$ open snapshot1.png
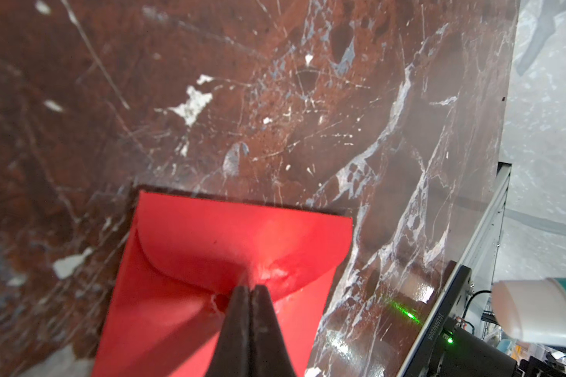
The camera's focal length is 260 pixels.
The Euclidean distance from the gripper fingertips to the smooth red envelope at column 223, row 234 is 1.1 in.
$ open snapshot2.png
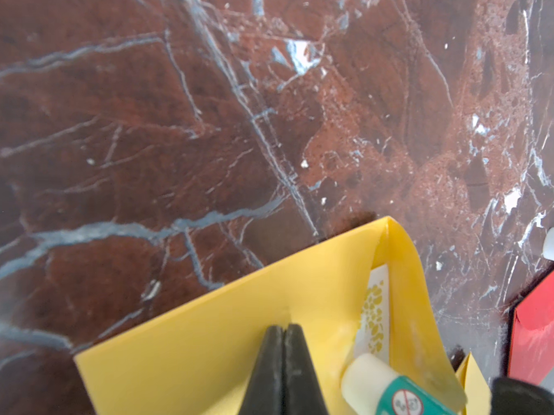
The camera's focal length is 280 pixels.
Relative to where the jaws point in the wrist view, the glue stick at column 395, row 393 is 0.8 in down.
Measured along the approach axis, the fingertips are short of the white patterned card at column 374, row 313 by 0.9 in.
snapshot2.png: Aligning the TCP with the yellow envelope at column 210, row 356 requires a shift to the left.
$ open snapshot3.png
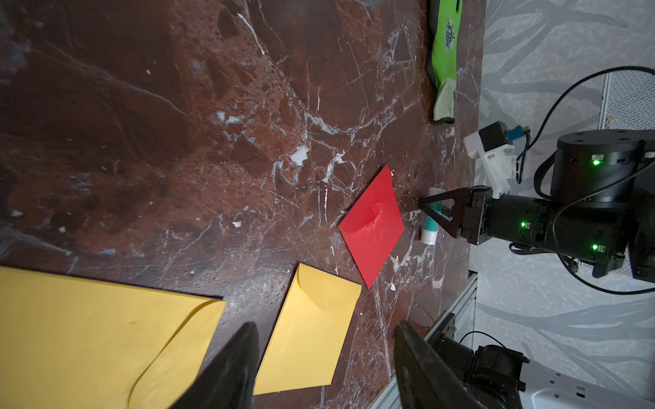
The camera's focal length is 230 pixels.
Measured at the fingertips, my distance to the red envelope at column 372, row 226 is 8.0 in.
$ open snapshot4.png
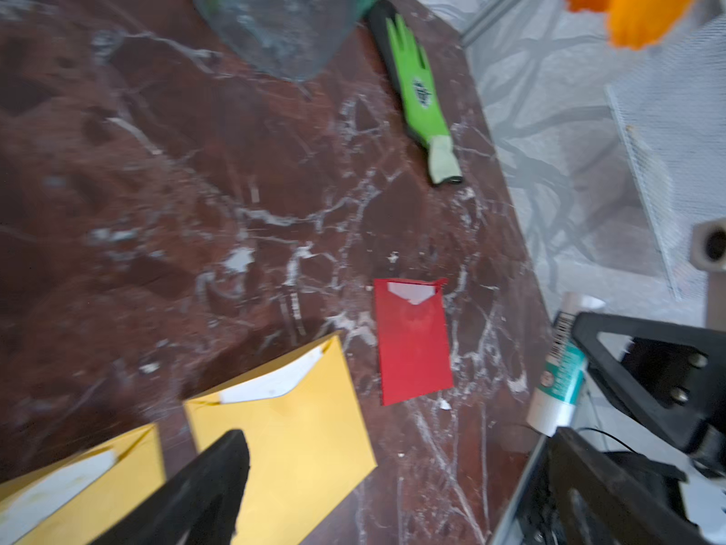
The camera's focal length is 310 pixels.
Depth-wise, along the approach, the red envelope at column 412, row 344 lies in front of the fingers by 7.4 in.
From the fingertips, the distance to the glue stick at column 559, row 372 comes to 5.7 in.
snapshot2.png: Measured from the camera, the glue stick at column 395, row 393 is 3.9 in away.
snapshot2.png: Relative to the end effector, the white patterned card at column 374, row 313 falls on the right.
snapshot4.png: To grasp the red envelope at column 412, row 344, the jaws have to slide right.
